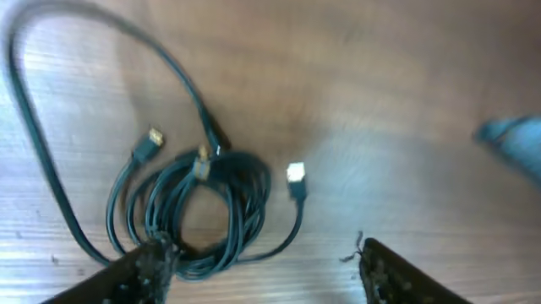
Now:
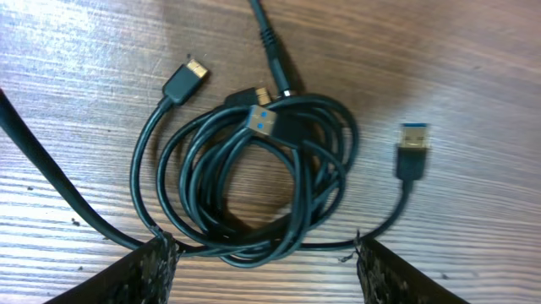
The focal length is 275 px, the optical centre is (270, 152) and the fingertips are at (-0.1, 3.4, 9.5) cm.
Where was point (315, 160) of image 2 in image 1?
[243, 195]
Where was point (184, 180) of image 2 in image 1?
[148, 215]
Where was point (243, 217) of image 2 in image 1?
[192, 242]
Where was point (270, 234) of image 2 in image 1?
[213, 252]
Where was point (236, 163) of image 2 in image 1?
[186, 201]
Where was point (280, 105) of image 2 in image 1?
[215, 159]
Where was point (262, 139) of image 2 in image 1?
[203, 183]
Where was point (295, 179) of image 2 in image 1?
[229, 210]
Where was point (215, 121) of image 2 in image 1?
[170, 171]
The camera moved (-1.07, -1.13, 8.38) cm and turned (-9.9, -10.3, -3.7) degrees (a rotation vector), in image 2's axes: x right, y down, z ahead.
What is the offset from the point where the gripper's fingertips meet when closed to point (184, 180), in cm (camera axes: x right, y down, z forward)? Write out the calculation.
Same point in image 1: (148, 215)
Lens distortion: small
Corrected for the turn = (148, 215) rotated by (9.9, 10.3, 3.7) degrees = (203, 158)
Shift in y = 158 - 180 = -22 px
Pixels from centre = 158 - 152 = 6 px
Depth = (focal length × move down - pixels from centre × move ahead) / shift = (275 × (-1.13) - 6 × 8.38) / (-22) = (-310.75 - 50.28) / (-22) = -361.03 / (-22) = 16.4 cm
Right of the camera = (x - centre x) × depth / focal length = (184 - 270) × 16.4 / 275 = -5.1 cm
Down from the camera = (y - centre y) × depth / focal length = (180 - 152) × 16.4 / 275 = 1.7 cm
From the fingertips = (right, down, depth) - fingertips = (-5.1, 1.7, 16.4) - (-0.1, 3.4, 9.5) = (-5.0, -1.7, 6.9) cm
Would the fingertips close on that exact spot? no
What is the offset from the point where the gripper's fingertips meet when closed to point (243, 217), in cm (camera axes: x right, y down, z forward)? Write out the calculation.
Same point in image 1: (192, 242)
Lens distortion: small
Corrected for the turn = (192, 242) rotated by (9.9, 10.3, 3.7) degrees = (242, 186)
Shift in y = 186 - 217 = -31 px
Pixels from centre = 186 - 152 = 34 px
Depth = (focal length × move down - pixels from centre × move ahead) / shift = (275 × (-1.13) - 34 × 8.38) / (-31) = (-310.75 - 284.92) / (-31) = -595.67 / (-31) = 19.2 cm
Right of the camera = (x - centre x) × depth / focal length = (243 - 270) × 19.2 / 275 = -1.9 cm
Down from the camera = (y - centre y) × depth / focal length = (217 - 152) × 19.2 / 275 = 4.5 cm
From the fingertips = (right, down, depth) - fingertips = (-1.9, 4.5, 19.2) - (-0.1, 3.4, 9.5) = (-1.8, 1.1, 9.7) cm
Would the fingertips close on that exact spot? no
